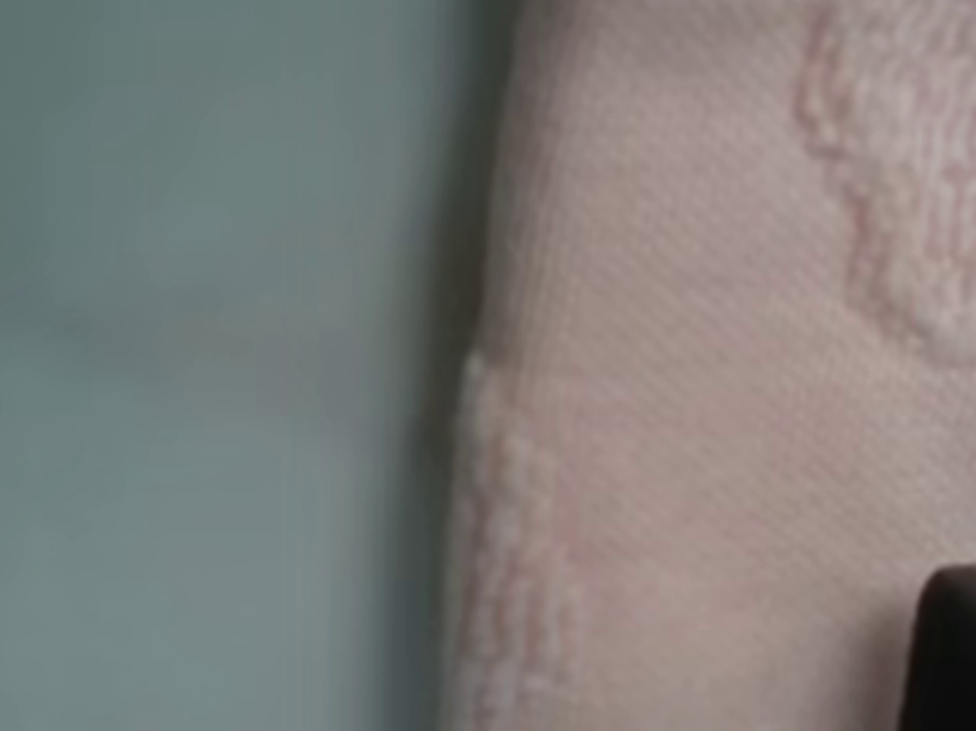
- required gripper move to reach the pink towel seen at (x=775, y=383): Right: 1.4 inches / up: 0.6 inches / forward: 0.2 inches
